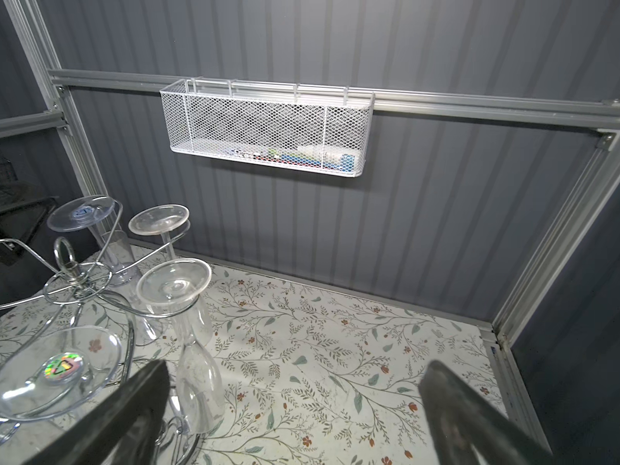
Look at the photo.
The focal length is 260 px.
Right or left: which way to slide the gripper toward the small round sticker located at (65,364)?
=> Left
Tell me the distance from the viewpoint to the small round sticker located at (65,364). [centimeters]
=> Approx. 19.6 centimeters
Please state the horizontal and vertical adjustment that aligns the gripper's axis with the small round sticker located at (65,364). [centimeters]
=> 17.2 centimeters to the left; 8.7 centimeters down
